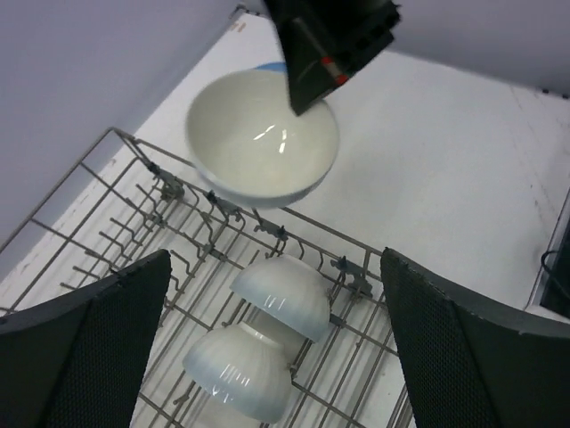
Prompt: Is the held bowl's width under 6 centimetres?
Response: No.

Prompt: How far does the held bowl lie from the point of view of this shot? Tell me briefly.
Response: Close to 31.3 centimetres.

